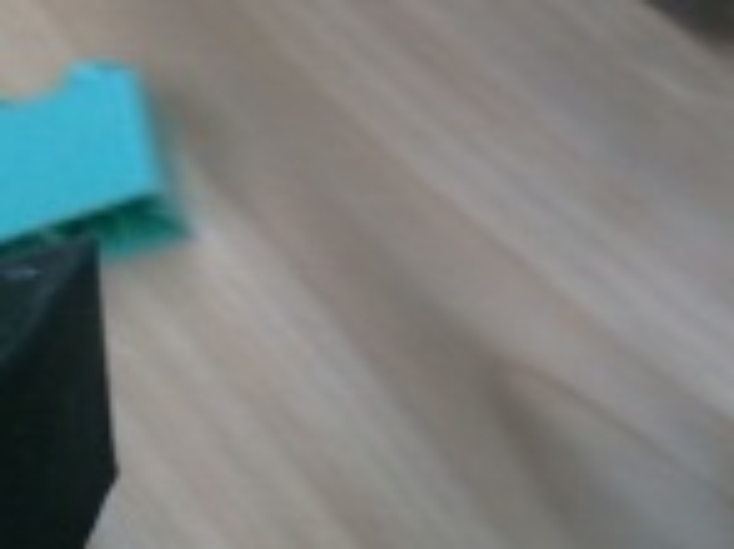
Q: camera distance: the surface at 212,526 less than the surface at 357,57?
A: Yes
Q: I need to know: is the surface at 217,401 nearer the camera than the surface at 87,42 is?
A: Yes
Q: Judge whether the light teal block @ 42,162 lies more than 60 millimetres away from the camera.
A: Yes
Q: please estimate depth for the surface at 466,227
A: The distance between the lens and the surface at 466,227 is 141 millimetres.
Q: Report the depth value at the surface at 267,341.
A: Along the camera's viewing axis, the surface at 267,341 is 140 millimetres out.
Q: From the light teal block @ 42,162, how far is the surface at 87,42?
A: Measured in 3D, the distance from the light teal block @ 42,162 to the surface at 87,42 is 32 millimetres.
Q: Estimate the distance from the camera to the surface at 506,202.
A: The estimated depth of the surface at 506,202 from the camera is 142 millimetres.
